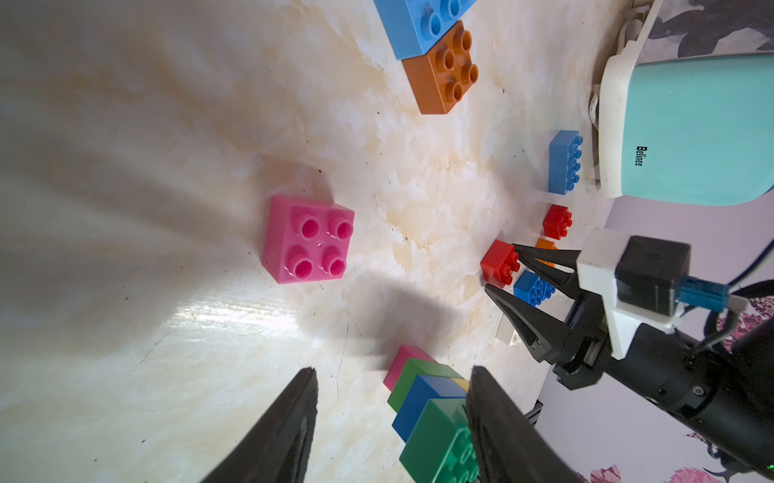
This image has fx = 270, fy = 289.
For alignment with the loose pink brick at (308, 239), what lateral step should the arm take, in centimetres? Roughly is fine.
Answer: 3 cm left
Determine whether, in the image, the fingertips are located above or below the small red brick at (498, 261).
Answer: below
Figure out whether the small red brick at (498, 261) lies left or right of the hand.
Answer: right
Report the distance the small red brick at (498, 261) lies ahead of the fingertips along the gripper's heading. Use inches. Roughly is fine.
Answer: approx. 6 in
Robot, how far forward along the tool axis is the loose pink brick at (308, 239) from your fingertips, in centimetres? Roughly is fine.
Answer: approx. 3 cm
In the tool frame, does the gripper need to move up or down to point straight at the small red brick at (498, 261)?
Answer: down
